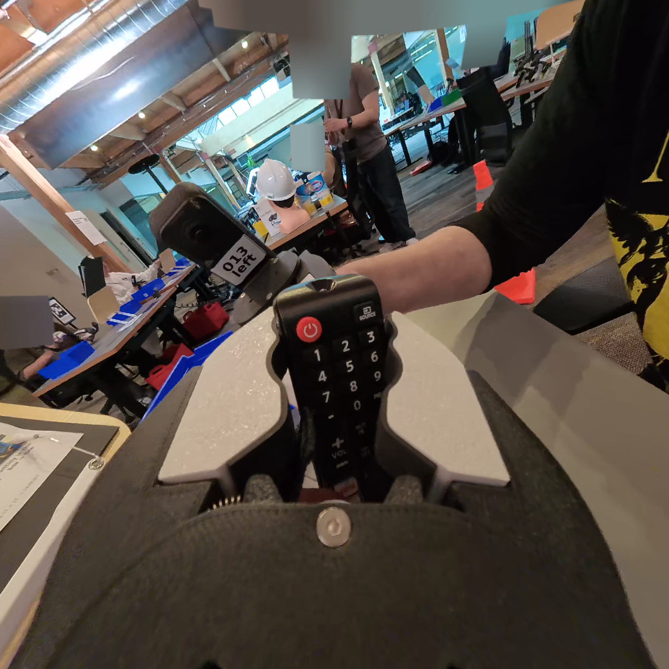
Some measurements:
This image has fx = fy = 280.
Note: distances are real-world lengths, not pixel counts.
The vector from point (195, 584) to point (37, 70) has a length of 4.441 metres.
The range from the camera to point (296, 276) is 0.212 metres.
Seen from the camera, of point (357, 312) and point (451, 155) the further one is point (451, 155).
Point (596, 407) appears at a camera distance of 0.272 metres.
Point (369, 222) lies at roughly 2.398 metres from the camera.
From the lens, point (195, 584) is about 0.043 metres away.
